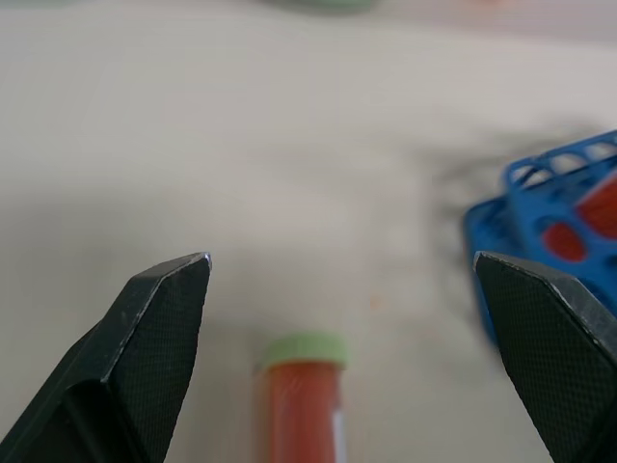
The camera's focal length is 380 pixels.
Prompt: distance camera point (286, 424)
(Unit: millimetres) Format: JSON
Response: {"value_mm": 133}

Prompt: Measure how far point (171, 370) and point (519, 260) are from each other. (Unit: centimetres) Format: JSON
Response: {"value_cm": 8.0}

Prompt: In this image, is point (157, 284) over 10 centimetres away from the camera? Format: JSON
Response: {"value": false}

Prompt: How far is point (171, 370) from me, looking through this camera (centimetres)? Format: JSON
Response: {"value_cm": 7.4}

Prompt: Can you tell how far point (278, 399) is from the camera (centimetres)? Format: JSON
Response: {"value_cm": 13.8}

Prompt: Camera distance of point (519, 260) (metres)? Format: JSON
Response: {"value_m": 0.088}

